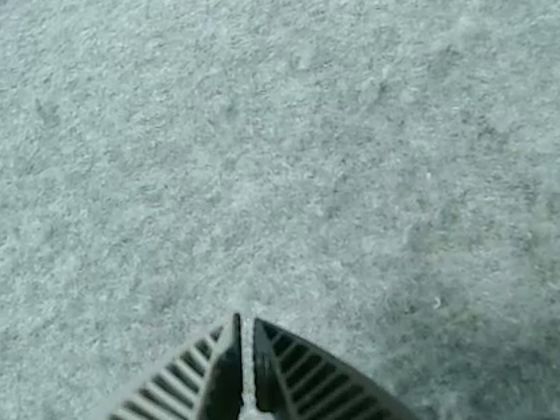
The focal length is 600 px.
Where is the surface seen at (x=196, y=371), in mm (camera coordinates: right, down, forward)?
(-15, 29, 109)

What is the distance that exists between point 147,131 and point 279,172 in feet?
0.26

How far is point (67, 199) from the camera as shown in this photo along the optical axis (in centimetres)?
28.0

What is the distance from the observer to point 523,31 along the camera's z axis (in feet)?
0.79

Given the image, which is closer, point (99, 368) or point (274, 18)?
point (99, 368)

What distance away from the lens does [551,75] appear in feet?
0.73

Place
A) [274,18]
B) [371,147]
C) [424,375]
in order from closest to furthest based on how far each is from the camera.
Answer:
[424,375] < [371,147] < [274,18]

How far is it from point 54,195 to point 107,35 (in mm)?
109

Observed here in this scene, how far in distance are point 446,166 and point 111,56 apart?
0.658 ft

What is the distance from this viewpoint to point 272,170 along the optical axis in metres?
0.25

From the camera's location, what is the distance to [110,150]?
289mm

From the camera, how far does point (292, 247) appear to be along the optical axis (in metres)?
0.22

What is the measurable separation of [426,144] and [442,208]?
30 millimetres

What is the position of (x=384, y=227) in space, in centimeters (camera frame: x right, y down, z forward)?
(3.7, 0.6, 21.2)

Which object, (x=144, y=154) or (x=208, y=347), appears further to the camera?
(x=144, y=154)

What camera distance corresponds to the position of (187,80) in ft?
0.97

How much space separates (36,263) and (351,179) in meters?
0.14

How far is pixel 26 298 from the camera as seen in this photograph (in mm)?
254

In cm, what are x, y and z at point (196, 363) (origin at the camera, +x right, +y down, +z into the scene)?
(-1.5, 2.8, 11.1)

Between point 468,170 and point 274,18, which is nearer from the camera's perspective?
point 468,170

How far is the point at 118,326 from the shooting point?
229mm

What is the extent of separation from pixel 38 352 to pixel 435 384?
0.499 ft

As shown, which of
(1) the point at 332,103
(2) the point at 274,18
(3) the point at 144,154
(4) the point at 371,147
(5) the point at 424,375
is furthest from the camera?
(2) the point at 274,18
